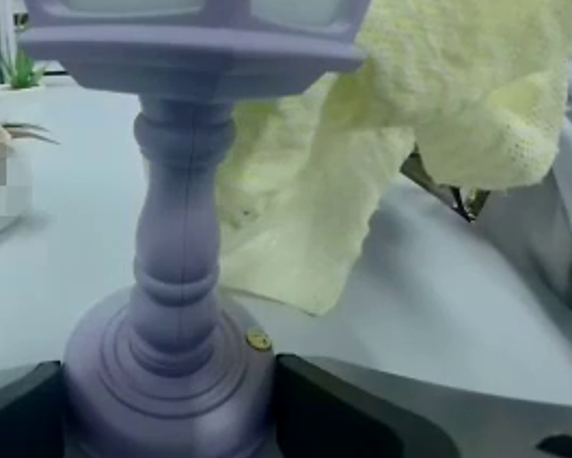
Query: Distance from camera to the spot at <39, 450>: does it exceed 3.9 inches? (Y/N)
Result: N.
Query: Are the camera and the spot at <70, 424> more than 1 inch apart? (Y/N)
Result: Y.
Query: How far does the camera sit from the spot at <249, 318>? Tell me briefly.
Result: Around 5.1 inches.
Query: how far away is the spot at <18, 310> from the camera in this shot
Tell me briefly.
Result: About 4.2 inches from the camera.
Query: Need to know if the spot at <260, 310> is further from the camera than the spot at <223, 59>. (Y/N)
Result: Y.
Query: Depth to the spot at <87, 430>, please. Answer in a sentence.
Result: I'd estimate 3.4 inches.
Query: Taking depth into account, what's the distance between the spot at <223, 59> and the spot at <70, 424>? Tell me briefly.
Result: Just about 4.8 inches.
